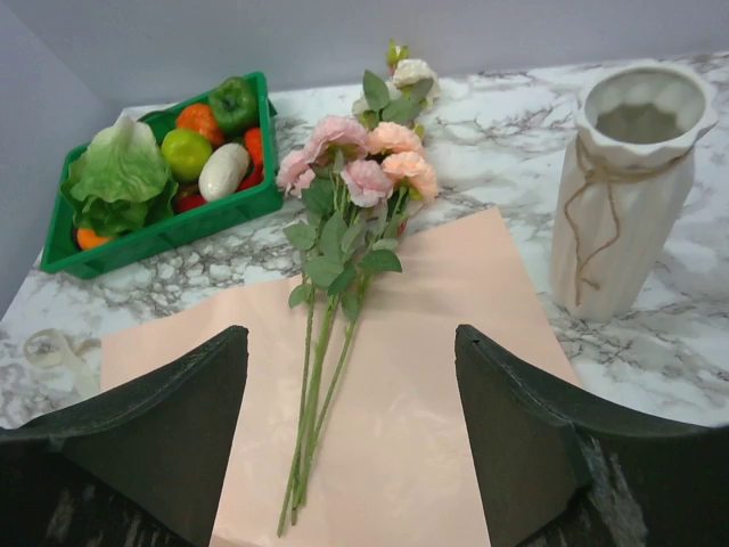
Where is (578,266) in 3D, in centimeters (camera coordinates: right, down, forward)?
(16.0, -0.7, 33.9)

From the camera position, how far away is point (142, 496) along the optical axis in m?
0.08

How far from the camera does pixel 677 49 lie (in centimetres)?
54.7

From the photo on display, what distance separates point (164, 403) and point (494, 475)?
0.246ft

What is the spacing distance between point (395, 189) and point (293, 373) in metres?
0.25

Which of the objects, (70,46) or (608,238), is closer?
(608,238)

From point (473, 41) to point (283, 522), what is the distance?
2.048 feet

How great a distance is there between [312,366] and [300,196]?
0.713 feet

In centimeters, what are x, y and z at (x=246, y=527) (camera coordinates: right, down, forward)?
(-12.1, 25.2, 44.5)

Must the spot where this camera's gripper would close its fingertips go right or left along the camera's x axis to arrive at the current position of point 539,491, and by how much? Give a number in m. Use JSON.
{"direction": "right", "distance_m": 0.036}

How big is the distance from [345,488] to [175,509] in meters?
0.38

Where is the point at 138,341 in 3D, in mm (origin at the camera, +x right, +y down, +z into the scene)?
(-308, 88, 597)

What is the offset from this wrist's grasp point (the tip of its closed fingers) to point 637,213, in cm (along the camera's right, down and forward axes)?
(17.3, -5.8, 12.6)

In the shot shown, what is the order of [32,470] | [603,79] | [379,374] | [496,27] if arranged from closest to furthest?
[32,470]
[603,79]
[379,374]
[496,27]

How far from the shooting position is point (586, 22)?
0.54 metres

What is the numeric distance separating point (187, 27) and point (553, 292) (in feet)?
2.15

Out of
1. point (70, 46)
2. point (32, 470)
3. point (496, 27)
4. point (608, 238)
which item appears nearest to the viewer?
point (32, 470)

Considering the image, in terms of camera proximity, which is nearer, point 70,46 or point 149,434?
point 149,434

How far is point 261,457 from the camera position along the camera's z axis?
0.47 metres

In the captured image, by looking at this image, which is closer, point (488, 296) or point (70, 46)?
point (488, 296)

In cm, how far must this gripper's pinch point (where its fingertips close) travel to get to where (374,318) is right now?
36.0

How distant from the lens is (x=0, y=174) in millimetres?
717

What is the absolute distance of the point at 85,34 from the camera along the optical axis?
737 millimetres

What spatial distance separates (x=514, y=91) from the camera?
600mm

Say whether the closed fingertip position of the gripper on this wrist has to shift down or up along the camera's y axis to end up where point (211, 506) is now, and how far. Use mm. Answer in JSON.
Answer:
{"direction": "down", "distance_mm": 40}

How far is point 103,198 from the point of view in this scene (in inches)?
21.18

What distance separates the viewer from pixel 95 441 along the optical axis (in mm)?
67
